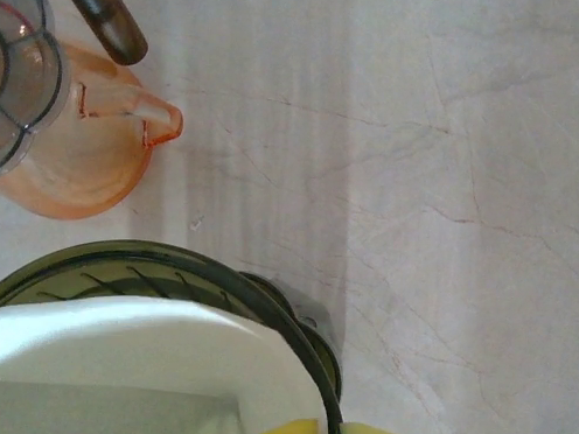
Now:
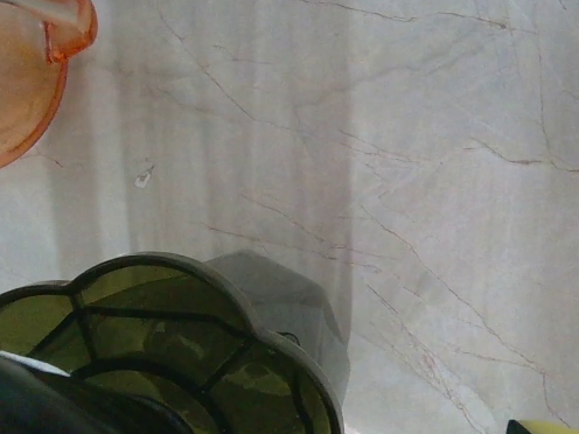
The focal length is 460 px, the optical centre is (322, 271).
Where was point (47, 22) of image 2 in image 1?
[147, 122]
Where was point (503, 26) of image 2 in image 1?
[446, 131]
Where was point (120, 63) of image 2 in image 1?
[186, 146]
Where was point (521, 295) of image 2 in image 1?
[461, 314]
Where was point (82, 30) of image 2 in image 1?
[174, 129]
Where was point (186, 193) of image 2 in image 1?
[226, 235]
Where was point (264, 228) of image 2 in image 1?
[280, 261]
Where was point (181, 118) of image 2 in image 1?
[226, 184]
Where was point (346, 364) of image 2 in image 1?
[335, 362]
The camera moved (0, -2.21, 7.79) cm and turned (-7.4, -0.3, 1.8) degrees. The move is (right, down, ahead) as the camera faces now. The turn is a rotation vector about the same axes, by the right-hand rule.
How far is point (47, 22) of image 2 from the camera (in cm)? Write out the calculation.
In image 1: (147, 122)
Lens distortion: small
With the camera's turn undone = (147, 122) rotated by (7.4, 0.3, -1.8) degrees = (135, 59)
Parallax in x = 135 − 47 = 88 px
Pixels from centre = 135 − 322 = -187 px
Depth = (focal length × move right − pixels from centre × move ahead) / parallax = (460 × 0 − (-187) × 7.79) / 88 = (0 − (-1456.73)) / 88 = 1456.73 / 88 = 16.6 cm
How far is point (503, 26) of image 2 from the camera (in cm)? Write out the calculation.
In image 1: (446, 131)
Lens distortion: small
With the camera's turn undone = (446, 131) rotated by (7.4, 0.3, -1.8) degrees = (449, 59)
Parallax in x = 449 − 503 = -54 px
Pixels from centre = 449 − 322 = 127 px
Depth = (focal length × move right − pixels from centre × move ahead) / parallax = (460 × 0 − 127 × 7.79) / (-54) = (0 − 989.33) / (-54) = -989.33 / (-54) = 18.3 cm
